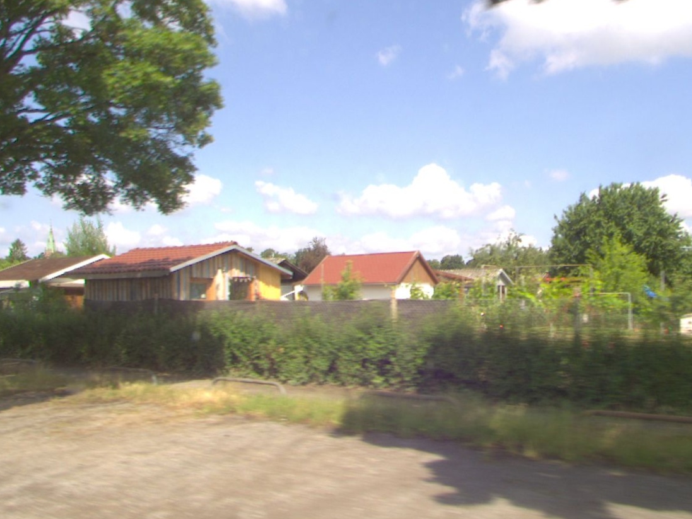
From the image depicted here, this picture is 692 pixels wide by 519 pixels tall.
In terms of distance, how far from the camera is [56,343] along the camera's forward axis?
1559 centimetres

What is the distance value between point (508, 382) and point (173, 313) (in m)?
8.35

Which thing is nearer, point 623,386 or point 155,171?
point 623,386

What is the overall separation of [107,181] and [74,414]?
6.45 meters

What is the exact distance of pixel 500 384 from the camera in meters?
8.72

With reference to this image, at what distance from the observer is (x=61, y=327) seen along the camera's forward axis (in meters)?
15.4

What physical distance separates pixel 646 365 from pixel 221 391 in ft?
19.5

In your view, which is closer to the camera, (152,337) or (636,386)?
(636,386)

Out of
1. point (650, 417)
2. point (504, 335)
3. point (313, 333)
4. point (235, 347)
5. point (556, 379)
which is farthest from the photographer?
point (235, 347)

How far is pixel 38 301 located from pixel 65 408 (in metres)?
11.9

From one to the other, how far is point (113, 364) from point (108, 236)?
41.4 meters

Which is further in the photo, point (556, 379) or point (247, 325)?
point (247, 325)

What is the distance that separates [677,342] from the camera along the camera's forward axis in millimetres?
7606

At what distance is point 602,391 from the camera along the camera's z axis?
8026 millimetres

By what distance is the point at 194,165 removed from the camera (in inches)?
513

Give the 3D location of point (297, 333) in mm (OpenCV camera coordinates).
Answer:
(-864, 1303, 11259)

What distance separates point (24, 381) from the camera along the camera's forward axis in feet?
36.4

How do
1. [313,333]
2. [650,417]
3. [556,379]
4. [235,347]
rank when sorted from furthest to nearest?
[235,347] > [313,333] > [556,379] > [650,417]

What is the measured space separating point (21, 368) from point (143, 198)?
4230 millimetres

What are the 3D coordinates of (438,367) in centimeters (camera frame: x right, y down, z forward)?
(143, 160, 936)

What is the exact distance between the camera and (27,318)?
16620mm

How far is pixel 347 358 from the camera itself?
412 inches

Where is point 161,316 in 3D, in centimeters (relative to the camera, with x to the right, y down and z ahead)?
(-415, 126, 1425)
